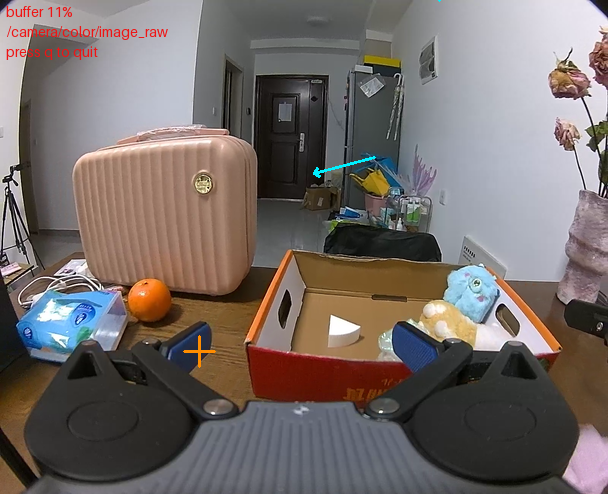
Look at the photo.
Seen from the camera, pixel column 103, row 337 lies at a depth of 25.7 centimetres.
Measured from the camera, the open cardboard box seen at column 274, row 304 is 30.3 centimetres away.
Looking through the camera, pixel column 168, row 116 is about 223.1 centimetres away.
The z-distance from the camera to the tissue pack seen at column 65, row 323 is 23.7 centimetres.
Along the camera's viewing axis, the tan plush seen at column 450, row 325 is 27.3 centimetres out.
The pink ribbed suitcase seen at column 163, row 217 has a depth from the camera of 36.1 centimetres.
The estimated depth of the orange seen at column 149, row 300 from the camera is 33.2 centimetres.
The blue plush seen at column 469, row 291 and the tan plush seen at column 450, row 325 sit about 12.3 centimetres from each other.
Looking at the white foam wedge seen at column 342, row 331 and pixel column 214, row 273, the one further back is pixel column 214, row 273.
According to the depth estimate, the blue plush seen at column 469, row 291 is 36.2 centimetres from the camera.
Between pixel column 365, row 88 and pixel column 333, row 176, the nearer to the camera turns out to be pixel column 365, row 88.
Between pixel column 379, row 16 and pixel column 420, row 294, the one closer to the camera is pixel column 420, row 294.
